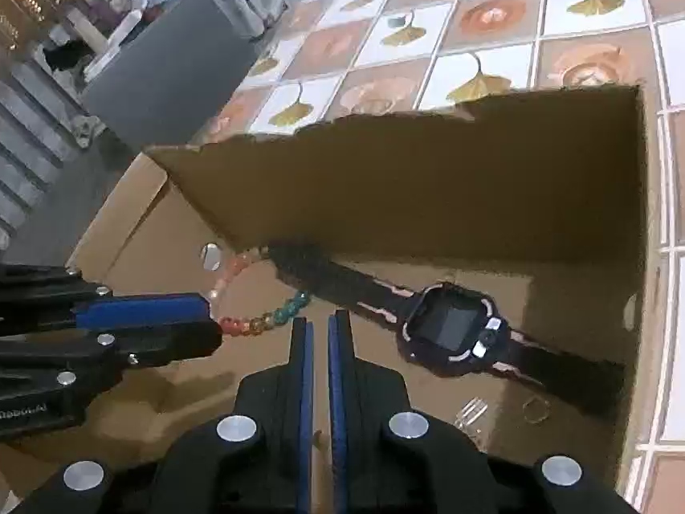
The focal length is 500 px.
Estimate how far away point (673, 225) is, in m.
0.203
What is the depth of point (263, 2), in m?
1.895
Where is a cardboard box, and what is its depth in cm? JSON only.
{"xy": [514, 197], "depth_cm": 20.2}
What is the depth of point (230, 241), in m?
0.370
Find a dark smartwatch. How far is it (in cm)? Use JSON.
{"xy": [451, 331], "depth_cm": 22.8}
